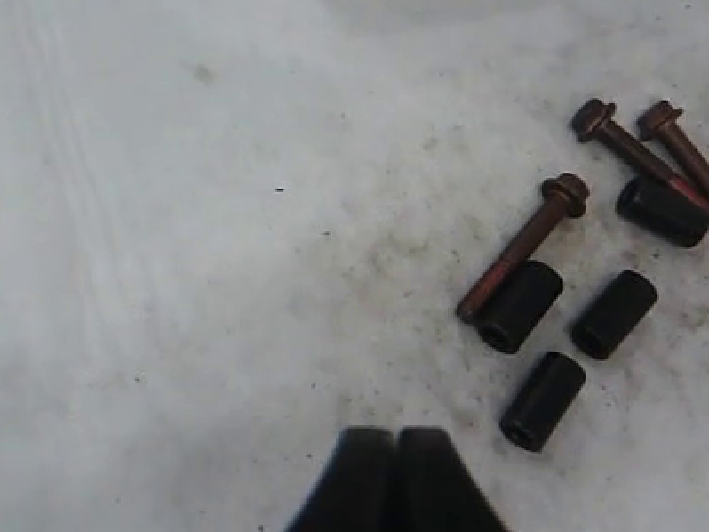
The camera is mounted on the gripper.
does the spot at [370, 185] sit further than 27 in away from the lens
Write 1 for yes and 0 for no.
0
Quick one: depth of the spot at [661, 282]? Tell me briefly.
The camera is 14.0 in from the spot at [661, 282].
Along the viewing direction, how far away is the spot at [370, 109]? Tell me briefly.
It's about 13.6 in away.
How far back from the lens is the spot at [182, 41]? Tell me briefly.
Approximately 13.1 in.
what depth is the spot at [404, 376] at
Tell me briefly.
I'd say 12.5 in.
